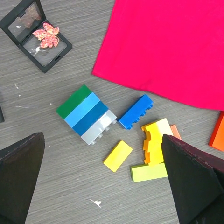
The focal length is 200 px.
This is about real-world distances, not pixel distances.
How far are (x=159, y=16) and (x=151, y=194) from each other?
1.067 ft

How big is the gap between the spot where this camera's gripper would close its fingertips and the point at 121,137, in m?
0.210

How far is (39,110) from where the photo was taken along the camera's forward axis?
1.132 feet

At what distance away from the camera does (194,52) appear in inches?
14.93

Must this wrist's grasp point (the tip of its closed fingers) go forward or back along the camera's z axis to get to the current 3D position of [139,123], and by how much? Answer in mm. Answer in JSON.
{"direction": "forward", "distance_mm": 212}

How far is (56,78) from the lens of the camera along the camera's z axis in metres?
0.352

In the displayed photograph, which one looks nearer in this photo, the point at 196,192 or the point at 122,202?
the point at 196,192

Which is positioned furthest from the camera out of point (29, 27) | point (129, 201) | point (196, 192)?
point (129, 201)

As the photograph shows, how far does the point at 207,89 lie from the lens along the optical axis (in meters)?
0.375

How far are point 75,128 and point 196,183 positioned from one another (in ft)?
0.804

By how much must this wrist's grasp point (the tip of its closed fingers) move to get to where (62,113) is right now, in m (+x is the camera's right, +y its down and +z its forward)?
(-0.071, -0.016, 0.169)

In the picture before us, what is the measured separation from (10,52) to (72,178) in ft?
0.798

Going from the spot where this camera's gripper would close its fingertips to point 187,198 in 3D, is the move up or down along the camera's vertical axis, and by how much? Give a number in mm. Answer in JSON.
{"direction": "down", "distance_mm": 25}

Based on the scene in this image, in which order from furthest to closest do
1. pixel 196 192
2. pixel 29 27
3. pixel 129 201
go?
pixel 129 201 > pixel 29 27 > pixel 196 192

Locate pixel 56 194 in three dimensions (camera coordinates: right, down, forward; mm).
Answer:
(-94, 141, 338)

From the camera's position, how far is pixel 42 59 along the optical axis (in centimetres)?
35.0

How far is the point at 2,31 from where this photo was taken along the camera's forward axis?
34.8 cm

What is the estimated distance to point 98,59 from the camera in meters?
0.359

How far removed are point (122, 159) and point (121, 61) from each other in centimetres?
17.1

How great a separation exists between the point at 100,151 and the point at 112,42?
0.642ft

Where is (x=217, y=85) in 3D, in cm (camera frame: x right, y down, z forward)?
(19.5, -5.0, 37.8)

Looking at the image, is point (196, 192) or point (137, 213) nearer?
point (196, 192)

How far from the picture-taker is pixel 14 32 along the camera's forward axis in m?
0.302

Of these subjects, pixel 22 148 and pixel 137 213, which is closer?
pixel 22 148

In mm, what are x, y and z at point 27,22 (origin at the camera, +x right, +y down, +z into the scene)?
(-130, -138, 307)

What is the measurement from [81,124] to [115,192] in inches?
5.36

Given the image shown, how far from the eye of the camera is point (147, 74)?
1.199 feet
